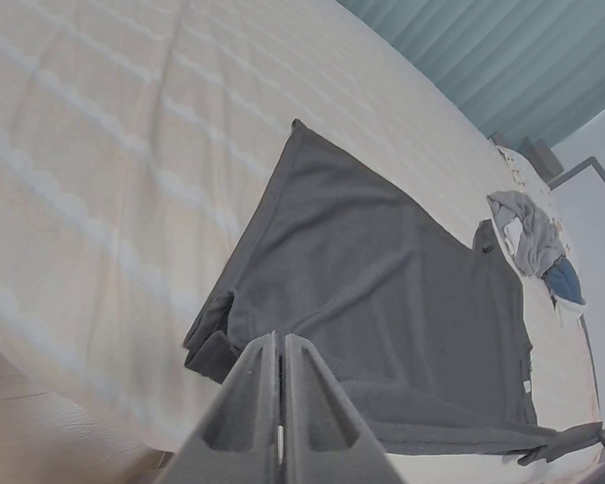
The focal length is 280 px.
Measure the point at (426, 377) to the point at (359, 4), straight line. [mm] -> approx 1655 mm
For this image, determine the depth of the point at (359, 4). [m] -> About 1.153 m.
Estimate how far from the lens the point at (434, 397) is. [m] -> Looks like 0.272 m.
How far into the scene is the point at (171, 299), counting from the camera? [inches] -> 6.8 in, roughly.
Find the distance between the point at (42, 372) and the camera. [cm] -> The depth is 11.8 cm.
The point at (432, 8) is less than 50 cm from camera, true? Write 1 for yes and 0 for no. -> 0
